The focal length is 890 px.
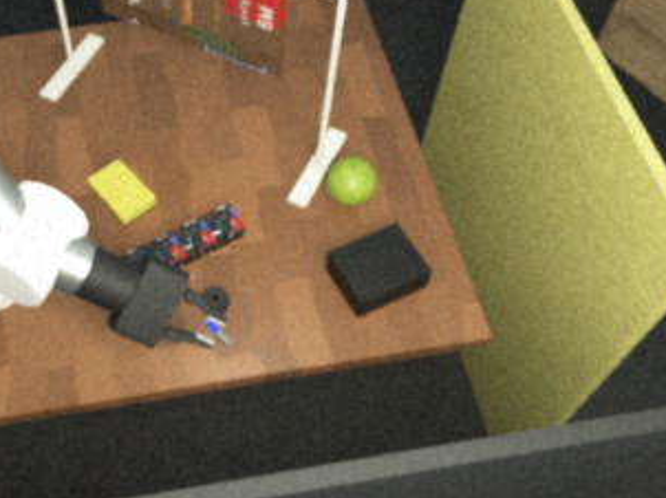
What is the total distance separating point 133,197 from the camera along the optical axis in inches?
53.21

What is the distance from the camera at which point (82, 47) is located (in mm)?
1521

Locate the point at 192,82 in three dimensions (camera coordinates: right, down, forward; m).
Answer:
(-0.243, -0.289, 1.517)

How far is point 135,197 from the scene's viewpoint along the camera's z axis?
1352 mm

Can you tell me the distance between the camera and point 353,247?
131.9 centimetres

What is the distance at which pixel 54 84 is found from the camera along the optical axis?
1471mm

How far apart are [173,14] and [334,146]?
1.139ft

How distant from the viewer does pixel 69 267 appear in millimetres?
1000

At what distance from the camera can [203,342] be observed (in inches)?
44.17

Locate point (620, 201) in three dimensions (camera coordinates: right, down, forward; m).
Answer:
(0.413, -0.071, 1.381)

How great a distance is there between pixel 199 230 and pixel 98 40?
45.9 centimetres

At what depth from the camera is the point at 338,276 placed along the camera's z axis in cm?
131.2

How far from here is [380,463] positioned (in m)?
0.840

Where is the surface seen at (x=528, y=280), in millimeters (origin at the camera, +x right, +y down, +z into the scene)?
(355, 58, 1738)
